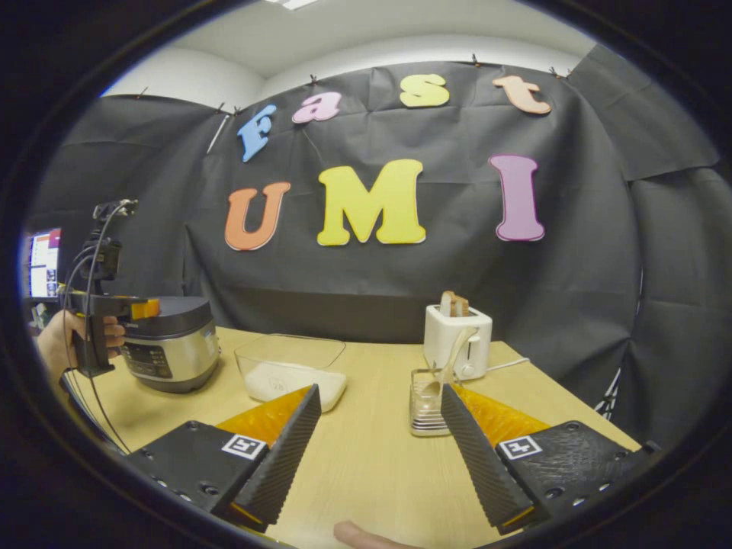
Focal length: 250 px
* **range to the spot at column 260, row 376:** 387 mm.
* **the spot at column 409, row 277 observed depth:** 716 mm.
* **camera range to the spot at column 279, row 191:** 885 mm.
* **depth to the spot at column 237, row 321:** 940 mm.
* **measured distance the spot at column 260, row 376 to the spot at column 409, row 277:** 497 mm.
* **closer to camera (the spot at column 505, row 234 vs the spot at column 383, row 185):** The spot at column 505, row 234.
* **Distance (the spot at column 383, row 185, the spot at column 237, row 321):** 820 mm.
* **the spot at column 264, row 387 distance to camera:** 385 mm.
